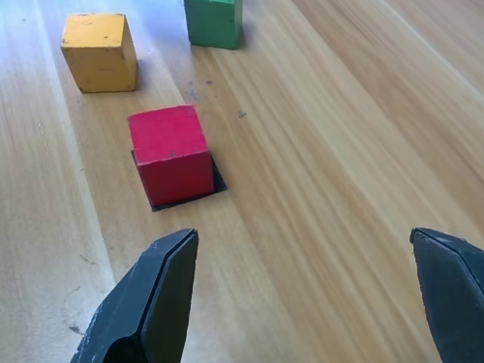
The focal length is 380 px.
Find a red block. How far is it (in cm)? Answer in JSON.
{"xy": [170, 152], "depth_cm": 21.0}
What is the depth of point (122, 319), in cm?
7.9
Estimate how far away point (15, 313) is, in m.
0.19
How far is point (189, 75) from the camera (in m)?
0.30
